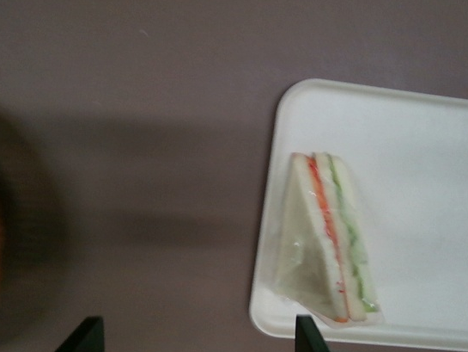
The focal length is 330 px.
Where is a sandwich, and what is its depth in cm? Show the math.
Pixel: (323, 270)
Endpoints: (295, 153), (332, 319)
Span in pixels = √((332 - 295)² + (319 - 153)²) = 170 px
Actual span ≈ 15.1 cm
Depth = focal length · actual span / span in pixels = 330 · 15.1 / 170 = 29.3 cm
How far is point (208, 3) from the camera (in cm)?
29.0
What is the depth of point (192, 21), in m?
0.293
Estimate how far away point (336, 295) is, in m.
0.256
